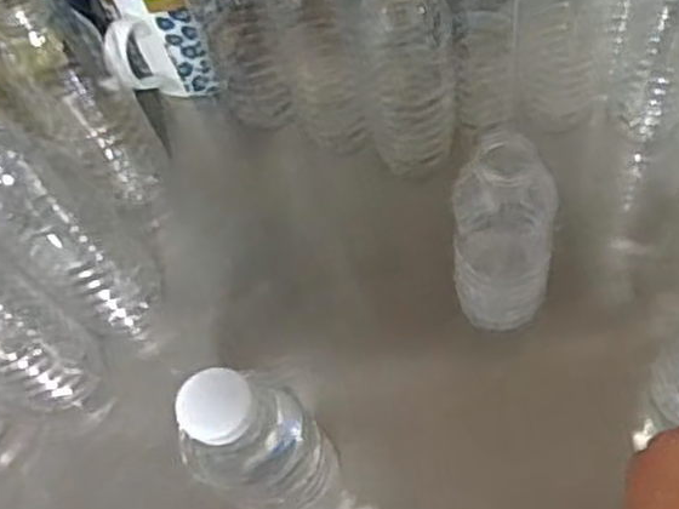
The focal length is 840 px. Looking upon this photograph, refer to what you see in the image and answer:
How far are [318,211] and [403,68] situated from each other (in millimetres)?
180

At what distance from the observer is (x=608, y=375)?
528 mm

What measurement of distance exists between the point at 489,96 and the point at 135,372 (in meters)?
0.312

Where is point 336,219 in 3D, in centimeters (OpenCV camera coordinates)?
(0.2, -2.8, 71.9)

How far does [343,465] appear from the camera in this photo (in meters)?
0.524

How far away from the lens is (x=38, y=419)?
0.575 m

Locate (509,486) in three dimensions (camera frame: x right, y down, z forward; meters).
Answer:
(0.107, 0.146, 0.513)

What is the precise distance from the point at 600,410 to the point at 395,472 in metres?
0.137

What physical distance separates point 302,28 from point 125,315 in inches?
8.55

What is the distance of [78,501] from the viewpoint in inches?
22.00

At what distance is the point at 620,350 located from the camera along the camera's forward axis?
0.531 meters

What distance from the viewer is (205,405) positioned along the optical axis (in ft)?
1.220

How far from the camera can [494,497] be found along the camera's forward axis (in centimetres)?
51.1

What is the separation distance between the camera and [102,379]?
22.59 inches

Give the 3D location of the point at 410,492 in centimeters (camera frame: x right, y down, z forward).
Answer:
(4.5, 14.6, 51.3)

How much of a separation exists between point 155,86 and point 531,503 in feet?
1.302

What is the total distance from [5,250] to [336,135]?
0.730 ft

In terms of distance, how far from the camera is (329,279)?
72.6 cm
